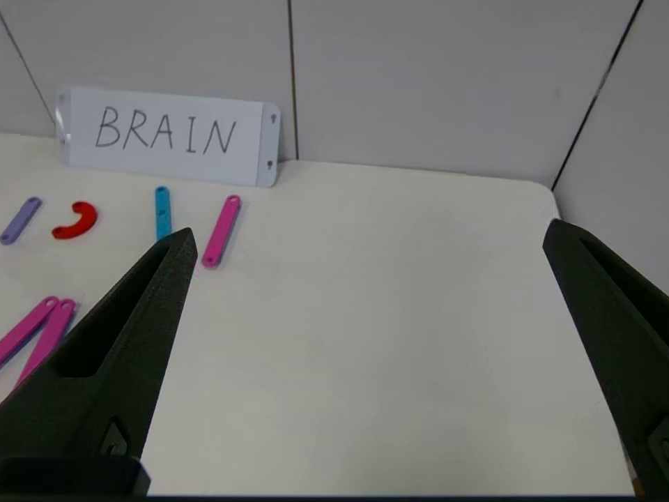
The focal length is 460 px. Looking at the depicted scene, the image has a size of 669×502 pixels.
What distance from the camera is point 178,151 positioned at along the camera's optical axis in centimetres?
67.2

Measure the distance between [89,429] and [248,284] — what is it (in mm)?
482

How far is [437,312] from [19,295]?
495 mm

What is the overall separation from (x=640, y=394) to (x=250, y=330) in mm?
451

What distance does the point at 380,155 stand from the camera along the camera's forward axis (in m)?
0.689

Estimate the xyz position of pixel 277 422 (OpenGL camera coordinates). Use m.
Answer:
(-0.055, -0.166, -0.436)

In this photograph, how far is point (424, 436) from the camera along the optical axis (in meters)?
0.427

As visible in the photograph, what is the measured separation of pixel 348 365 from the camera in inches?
18.77

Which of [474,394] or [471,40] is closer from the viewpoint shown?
[474,394]

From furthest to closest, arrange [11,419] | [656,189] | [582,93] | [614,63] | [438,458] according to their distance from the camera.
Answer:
[582,93] > [614,63] > [656,189] > [438,458] > [11,419]

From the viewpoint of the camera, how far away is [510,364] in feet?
1.569

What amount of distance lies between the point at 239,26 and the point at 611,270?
1.916 feet

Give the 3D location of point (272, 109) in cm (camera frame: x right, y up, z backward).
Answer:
(-8.9, 20.1, -64.6)

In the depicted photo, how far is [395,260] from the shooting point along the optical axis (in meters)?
0.576

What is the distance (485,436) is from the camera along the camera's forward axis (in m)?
0.428

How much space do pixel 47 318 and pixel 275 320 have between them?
0.847 ft

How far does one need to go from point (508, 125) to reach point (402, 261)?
24.8 centimetres

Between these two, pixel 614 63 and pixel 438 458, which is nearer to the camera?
pixel 438 458

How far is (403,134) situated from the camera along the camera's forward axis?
657 mm

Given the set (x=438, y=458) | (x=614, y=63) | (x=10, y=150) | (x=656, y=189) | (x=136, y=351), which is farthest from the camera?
(x=10, y=150)

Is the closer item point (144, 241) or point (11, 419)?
point (11, 419)

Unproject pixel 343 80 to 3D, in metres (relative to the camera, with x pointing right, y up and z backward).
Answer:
(0.013, 0.228, -0.609)

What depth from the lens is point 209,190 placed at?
664mm
